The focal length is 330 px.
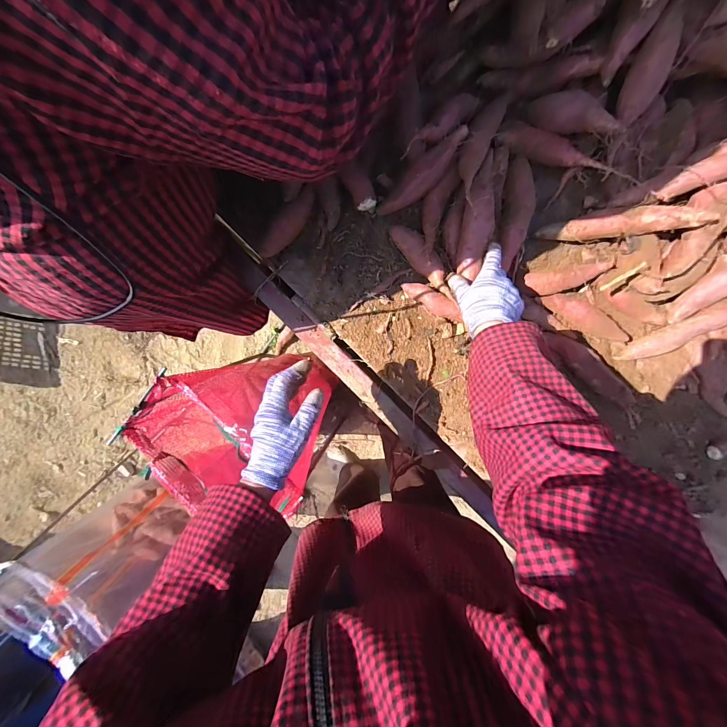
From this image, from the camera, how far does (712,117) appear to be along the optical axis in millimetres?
489

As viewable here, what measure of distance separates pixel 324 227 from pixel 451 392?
0.355 metres

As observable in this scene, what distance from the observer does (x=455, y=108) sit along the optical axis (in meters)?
0.469

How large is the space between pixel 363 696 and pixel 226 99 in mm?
381

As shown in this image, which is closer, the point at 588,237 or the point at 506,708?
the point at 506,708

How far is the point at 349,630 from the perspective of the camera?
253 mm

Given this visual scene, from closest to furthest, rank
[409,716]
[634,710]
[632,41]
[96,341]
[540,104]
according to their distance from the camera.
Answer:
[634,710] → [409,716] → [632,41] → [540,104] → [96,341]

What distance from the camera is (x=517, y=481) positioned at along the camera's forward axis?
307mm

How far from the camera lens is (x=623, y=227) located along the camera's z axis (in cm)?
48.3

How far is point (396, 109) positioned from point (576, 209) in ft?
1.075

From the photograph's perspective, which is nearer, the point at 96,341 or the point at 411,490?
the point at 411,490

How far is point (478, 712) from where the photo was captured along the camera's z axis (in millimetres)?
185

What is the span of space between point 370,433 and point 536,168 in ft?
3.391

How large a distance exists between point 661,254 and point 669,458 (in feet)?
1.197

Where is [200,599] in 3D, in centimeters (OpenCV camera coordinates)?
(-15.5, 22.4, 31.3)

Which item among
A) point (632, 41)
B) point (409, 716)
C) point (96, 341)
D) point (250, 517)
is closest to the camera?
point (409, 716)

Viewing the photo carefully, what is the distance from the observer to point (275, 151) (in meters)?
0.261

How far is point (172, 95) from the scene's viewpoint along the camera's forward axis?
19.6 cm

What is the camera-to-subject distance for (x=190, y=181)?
37.5cm

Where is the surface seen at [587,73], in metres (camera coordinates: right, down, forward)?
(0.324, -0.420, 0.477)

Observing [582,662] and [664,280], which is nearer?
[582,662]

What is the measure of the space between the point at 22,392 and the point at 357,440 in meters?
1.401

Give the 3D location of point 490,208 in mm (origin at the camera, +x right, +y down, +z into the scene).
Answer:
(185, -226, 481)
